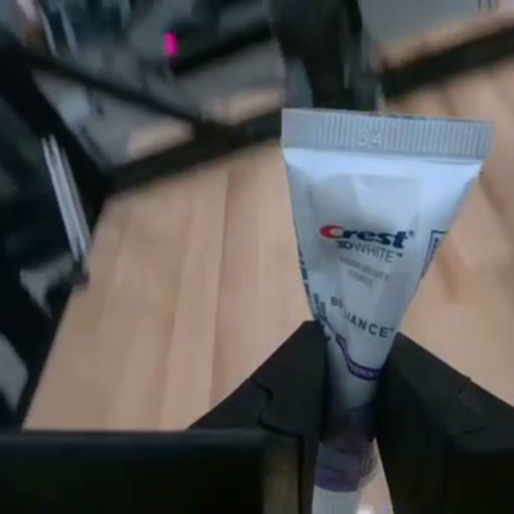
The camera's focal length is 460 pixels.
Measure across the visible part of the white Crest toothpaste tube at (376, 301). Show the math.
Actual size ≈ 7.4 cm
Endpoints: (365, 480), (388, 115)
Size in pixels = √((388 - 365)² + (480 - 115)²) = 366 px
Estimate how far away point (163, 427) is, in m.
0.378
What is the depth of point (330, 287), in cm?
8.9
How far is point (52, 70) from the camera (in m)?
0.541
